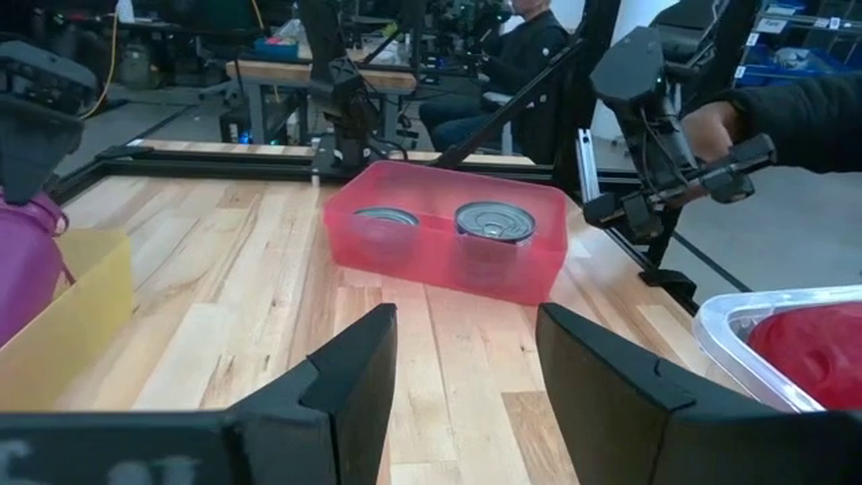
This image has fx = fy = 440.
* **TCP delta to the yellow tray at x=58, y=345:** Left: 26.7 cm, down: 10.9 cm and forward: 15.6 cm
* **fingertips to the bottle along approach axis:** 20.5 cm
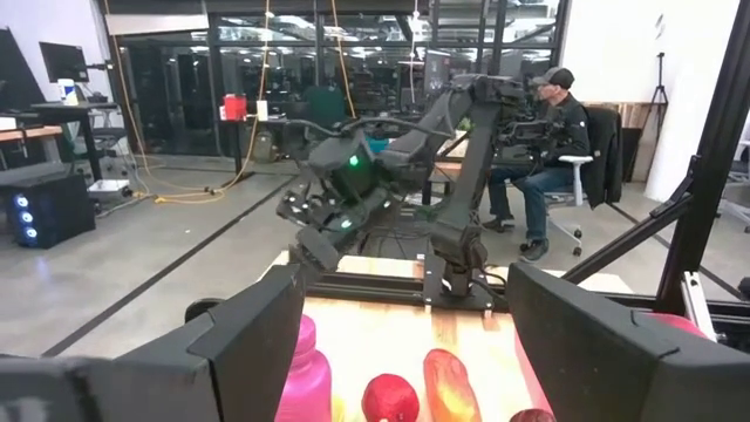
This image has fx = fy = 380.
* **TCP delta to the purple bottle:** Left: 7.7 cm, down: 22.4 cm and forward: 17.4 cm
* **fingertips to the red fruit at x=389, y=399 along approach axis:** 23.2 cm
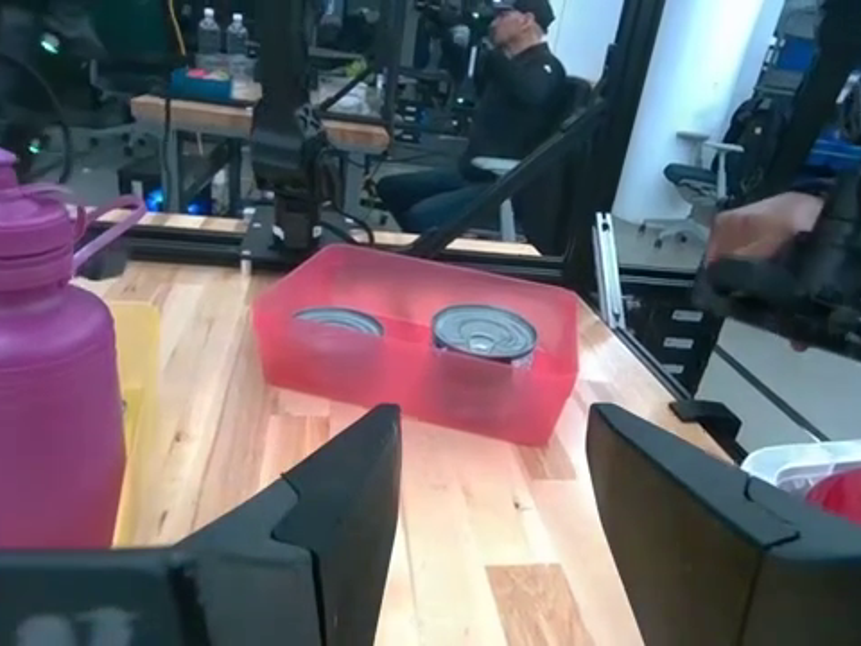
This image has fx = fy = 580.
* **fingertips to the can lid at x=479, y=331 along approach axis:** 33.6 cm
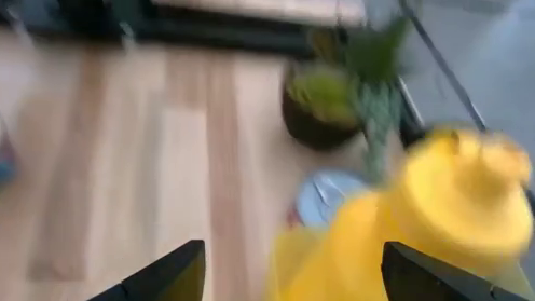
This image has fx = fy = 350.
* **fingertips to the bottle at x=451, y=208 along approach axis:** 1.5 cm
